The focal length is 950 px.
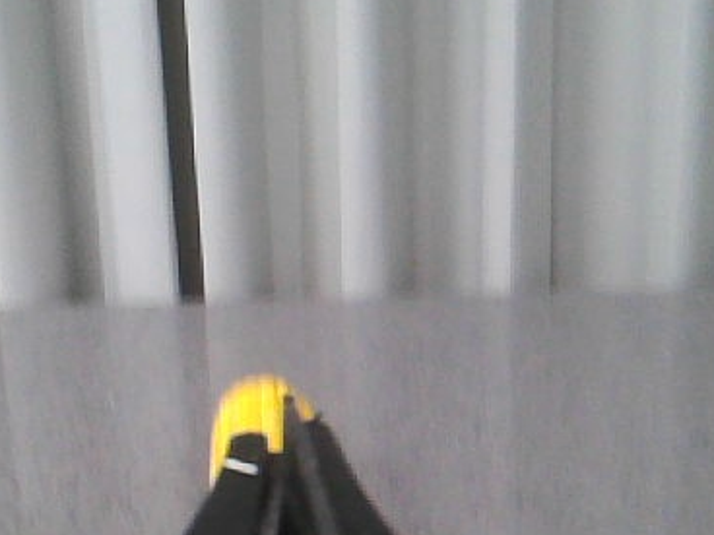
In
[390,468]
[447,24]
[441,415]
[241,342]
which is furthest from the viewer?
[447,24]

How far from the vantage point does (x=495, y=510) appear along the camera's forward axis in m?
0.45

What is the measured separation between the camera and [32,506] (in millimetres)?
450

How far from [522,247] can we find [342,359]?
0.21 metres

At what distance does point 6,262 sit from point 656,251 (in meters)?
0.53

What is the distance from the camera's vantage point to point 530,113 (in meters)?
0.75

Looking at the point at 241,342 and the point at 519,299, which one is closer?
the point at 241,342

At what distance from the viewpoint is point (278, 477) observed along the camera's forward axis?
0.326 feet

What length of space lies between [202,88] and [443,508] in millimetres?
413

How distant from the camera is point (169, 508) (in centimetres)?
44.9

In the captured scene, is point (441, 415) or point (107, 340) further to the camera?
point (107, 340)

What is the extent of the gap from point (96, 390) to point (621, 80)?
0.46 metres

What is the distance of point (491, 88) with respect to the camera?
73.6cm

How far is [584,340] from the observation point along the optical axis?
0.68 m

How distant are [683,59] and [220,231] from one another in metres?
0.38

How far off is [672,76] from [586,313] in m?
0.19

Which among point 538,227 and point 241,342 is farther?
point 538,227

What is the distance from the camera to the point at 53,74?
0.75 m

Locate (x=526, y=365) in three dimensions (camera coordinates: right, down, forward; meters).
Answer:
(0.108, 0.063, 0.631)

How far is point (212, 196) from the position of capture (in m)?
0.76

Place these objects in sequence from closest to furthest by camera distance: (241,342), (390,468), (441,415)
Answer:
(390,468)
(441,415)
(241,342)

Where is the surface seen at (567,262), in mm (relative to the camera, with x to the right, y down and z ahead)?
(170, -4, 797)

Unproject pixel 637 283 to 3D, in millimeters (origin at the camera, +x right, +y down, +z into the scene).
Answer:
(223, 13, 794)
